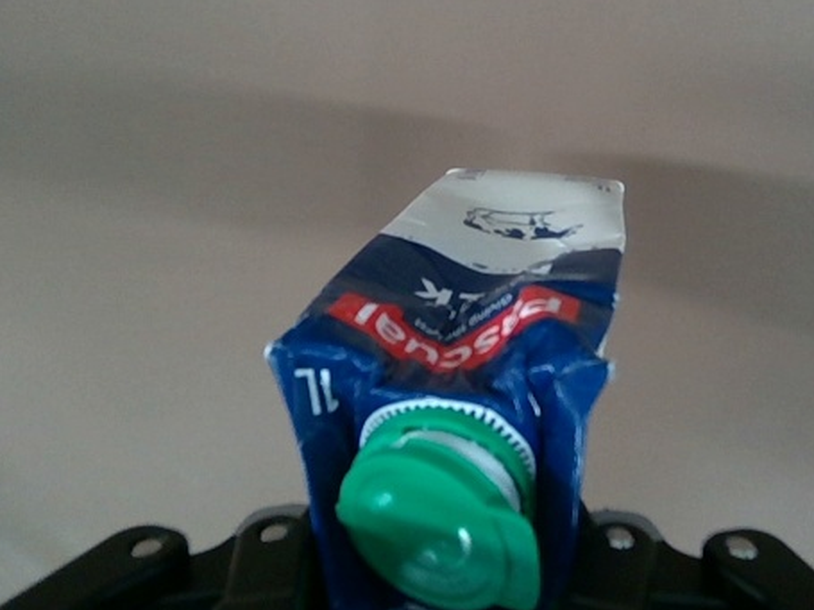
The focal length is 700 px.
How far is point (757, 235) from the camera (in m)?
0.427
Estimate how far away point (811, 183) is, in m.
0.409
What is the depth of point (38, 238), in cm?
49.0
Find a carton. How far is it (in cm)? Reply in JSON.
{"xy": [466, 315], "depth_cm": 15.3}
